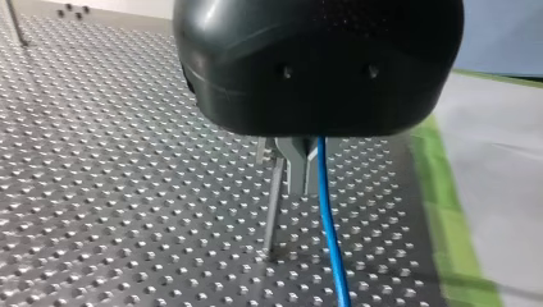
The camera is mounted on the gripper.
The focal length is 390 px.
Q1. Estimate the camera's range to the thin clip post @ (274, 205).
A1. 0.297 meters

Q2. Estimate the camera's range to the surface at (103, 39).
A2. 0.600 meters

Q3. Estimate the camera's range to the surface at (411, 179).
A3. 0.441 meters

